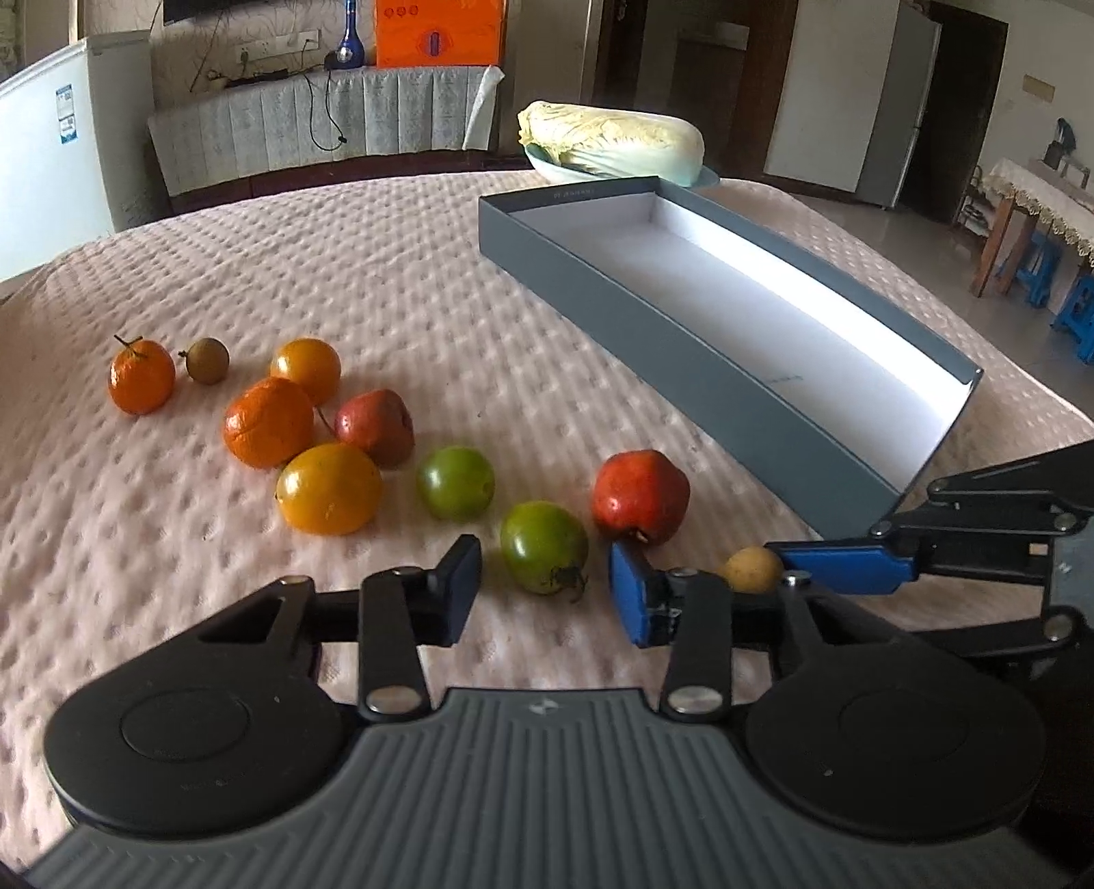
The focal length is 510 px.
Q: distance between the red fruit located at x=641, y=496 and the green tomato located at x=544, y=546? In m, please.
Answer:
around 0.035 meters
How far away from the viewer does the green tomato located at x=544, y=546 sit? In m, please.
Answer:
around 0.153 meters
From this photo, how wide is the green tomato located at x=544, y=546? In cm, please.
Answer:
around 2.7 centimeters
